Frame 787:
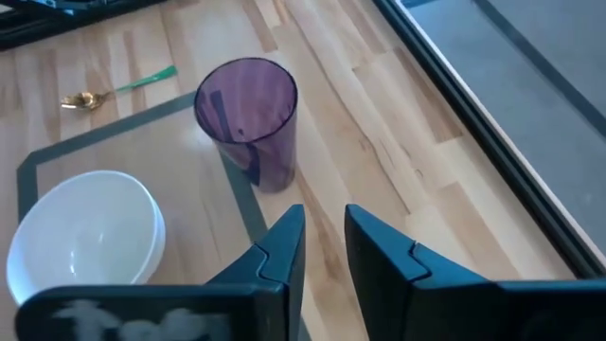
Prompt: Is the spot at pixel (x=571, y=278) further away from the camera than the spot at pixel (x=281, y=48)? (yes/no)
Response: No.

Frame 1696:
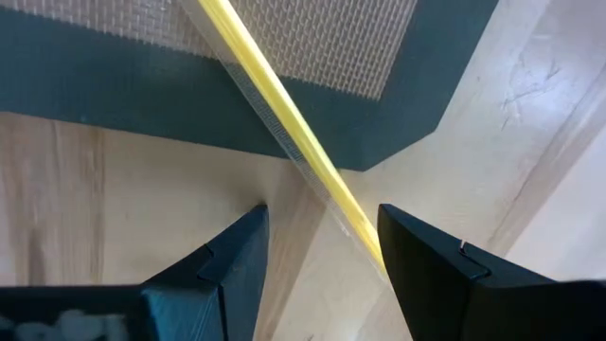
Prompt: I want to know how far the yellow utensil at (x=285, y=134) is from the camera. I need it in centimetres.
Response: 9.5 centimetres.

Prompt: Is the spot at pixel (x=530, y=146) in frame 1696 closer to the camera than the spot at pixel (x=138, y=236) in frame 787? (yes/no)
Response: Yes.

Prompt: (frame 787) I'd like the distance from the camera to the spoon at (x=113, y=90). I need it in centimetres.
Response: 47.7 centimetres.

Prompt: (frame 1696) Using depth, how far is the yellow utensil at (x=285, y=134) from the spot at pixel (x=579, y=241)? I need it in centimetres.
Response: 16.6 centimetres.

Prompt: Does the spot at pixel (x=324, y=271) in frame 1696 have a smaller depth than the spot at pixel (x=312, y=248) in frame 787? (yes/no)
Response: Yes.

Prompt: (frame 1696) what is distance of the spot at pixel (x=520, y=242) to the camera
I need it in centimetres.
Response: 14.6 centimetres.

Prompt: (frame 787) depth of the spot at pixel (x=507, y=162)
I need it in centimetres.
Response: 37.2 centimetres.

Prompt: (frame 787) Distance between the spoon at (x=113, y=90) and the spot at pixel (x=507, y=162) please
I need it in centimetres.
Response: 56.7 centimetres.

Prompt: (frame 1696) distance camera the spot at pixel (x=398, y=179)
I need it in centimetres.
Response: 11.3 centimetres.

